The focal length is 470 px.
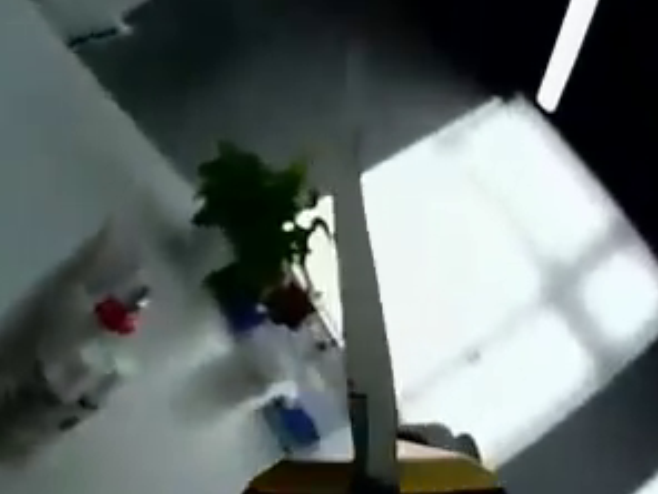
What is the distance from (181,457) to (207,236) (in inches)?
24.97

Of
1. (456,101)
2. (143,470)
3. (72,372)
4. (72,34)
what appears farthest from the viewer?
(456,101)

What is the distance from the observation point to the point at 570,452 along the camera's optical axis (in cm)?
207.7

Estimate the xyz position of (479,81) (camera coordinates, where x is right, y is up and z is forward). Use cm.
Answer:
(95.4, 106.6, 278.8)

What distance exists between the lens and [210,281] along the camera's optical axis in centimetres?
120.7

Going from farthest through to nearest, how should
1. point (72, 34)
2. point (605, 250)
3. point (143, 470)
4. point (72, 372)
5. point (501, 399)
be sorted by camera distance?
point (605, 250)
point (501, 399)
point (72, 34)
point (143, 470)
point (72, 372)

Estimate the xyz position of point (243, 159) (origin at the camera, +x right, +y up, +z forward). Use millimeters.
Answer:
(-211, 215, 1133)

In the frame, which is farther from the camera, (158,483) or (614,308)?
(614,308)

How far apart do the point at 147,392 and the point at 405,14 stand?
309.0cm

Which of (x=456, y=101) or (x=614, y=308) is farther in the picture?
(x=456, y=101)

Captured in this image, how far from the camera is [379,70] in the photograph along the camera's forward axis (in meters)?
2.844

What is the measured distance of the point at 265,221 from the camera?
108.5 cm

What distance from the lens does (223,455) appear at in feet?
2.077

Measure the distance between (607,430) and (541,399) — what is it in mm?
453

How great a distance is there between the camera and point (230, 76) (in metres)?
2.857

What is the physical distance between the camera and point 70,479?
312mm

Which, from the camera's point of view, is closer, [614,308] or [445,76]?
[614,308]

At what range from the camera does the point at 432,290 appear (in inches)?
96.22

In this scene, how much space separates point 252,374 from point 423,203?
1.906 metres

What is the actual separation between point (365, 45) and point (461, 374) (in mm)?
2116

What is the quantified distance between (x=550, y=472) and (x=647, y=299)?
116.0cm

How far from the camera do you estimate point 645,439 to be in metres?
2.028

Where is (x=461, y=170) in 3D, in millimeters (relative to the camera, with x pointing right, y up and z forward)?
(766, 446, 2640)
